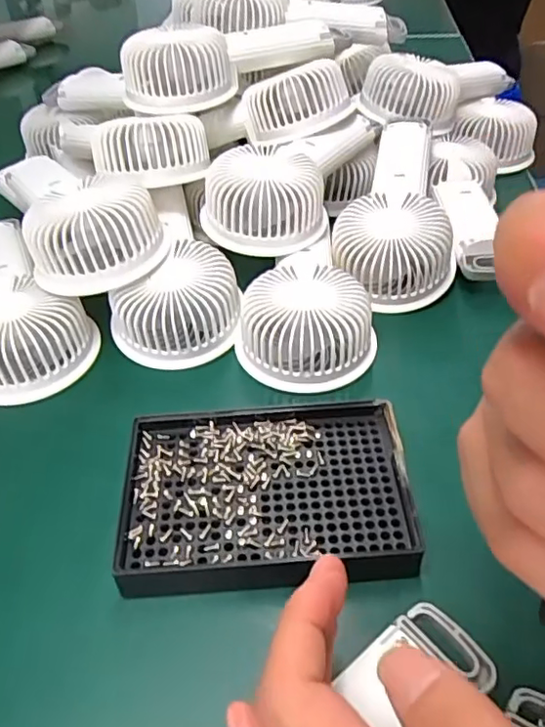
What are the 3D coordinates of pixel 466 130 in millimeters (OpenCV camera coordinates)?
(170, -205, 507)

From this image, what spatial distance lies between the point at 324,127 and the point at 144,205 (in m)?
0.156

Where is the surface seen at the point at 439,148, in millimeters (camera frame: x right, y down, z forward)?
(136, -176, 471)

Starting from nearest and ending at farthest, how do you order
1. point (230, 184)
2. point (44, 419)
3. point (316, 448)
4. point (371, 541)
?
point (371, 541)
point (316, 448)
point (44, 419)
point (230, 184)

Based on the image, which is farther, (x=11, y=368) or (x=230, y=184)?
(x=230, y=184)

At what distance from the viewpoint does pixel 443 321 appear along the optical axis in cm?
38.9

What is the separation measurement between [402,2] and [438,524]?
979 mm

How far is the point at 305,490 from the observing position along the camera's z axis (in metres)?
0.285

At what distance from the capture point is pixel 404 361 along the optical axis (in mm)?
363

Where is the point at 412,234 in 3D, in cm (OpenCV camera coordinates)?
(9.3, -8.6, 38.2)

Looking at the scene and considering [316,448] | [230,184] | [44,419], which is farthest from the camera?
[230,184]

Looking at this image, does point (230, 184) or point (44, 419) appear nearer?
point (44, 419)

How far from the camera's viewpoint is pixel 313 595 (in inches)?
6.72

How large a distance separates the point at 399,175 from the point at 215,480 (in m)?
0.265

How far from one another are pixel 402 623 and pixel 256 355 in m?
0.175

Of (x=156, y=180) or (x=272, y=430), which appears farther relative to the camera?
(x=156, y=180)

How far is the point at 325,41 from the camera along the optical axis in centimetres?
44.5

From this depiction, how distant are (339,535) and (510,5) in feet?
4.342

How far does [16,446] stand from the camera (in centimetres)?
32.7

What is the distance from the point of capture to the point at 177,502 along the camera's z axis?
28.1 cm

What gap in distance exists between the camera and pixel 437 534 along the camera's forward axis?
271 millimetres

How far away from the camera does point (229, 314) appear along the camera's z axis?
37.2 centimetres

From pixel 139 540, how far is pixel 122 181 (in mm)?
233
